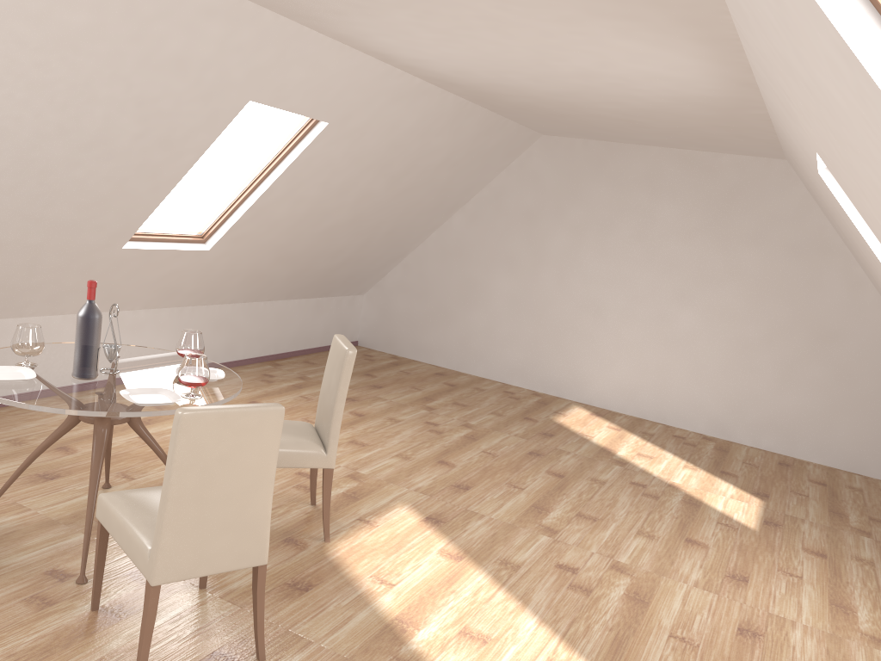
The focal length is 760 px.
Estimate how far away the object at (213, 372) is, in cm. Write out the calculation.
Opposite edges: (176, 371), (225, 375)
True size: about 23.9 cm
Size in pixels = sqrt((225 - 176)^2 + (375 - 371)^2) = 49 px
Distance from the camera = focal length * true size / size in pixels = 760 * 23.9 / 49 = 370.7 cm
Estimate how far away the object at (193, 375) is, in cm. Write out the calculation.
Opposite edges: (190, 353), (190, 402)
True size: about 21.6 cm
Size in pixels = 402 - 353 = 49 px
Distance from the camera = focal length * true size / size in pixels = 760 * 21.6 / 49 = 335.0 cm
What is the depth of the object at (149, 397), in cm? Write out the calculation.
Opposite edges: (121, 396), (179, 396)
True size: about 24.5 cm
Size in pixels = 179 - 121 = 58 px
Distance from the camera = focal length * true size / size in pixels = 760 * 24.5 / 58 = 321.0 cm
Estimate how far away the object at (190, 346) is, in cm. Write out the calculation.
Opposite edges: (184, 330), (184, 363)
True size: about 16.9 cm
Size in pixels = 363 - 330 = 33 px
Distance from the camera = focal length * true size / size in pixels = 760 * 16.9 / 33 = 389.2 cm
